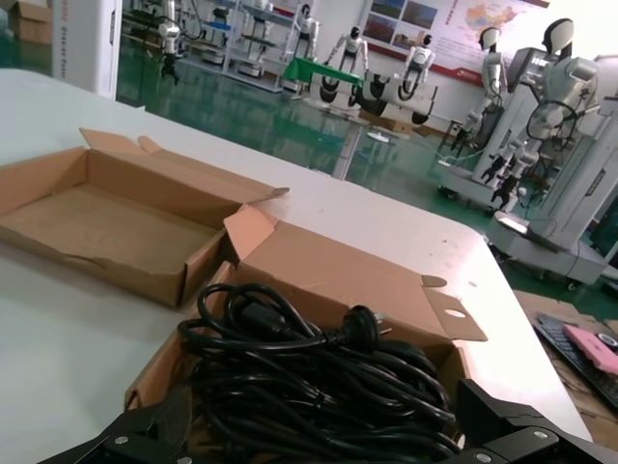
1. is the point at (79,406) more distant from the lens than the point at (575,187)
no
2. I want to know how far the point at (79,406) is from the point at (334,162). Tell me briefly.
The point at (79,406) and the point at (334,162) sit about 3.28 m from each other.
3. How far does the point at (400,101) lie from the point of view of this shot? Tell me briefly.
Seen from the camera, the point at (400,101) lies at a depth of 1.68 m.
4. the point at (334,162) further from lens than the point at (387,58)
no
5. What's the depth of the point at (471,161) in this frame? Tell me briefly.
Along the camera's viewing axis, the point at (471,161) is 3.81 m out.
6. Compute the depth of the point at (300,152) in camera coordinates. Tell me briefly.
Measured from the camera, the point at (300,152) is 3.43 m away.
